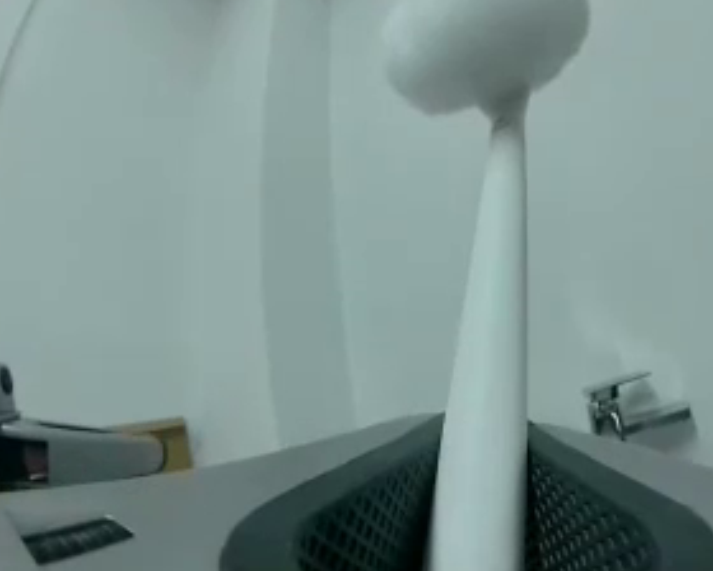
Input: Which has the lower depth value, point (339, 253) or point (464, 465)?
Output: Going with point (464, 465).
Input: Any idea how far point (220, 245) is from point (250, 406) (cm)?
Output: Roughly 36.5 cm.
Input: So how far is point (393, 279) from point (464, 465) (cm)?
Output: Around 79.1 cm, point to point.
Input: Along the viewing direction, how far away is point (250, 406) (cm)?
Output: The camera is 85.0 cm from point (250, 406).
Input: Guess how far point (558, 480) is from the lens. Give it in cm.
Output: It's about 7.5 cm away.
Input: What is the depth value of point (393, 279) (cm)?
Output: I'd estimate 88.0 cm.
Input: Please report the distance between the lens and point (141, 253). Give it in cm.
Output: That's 100.8 cm.
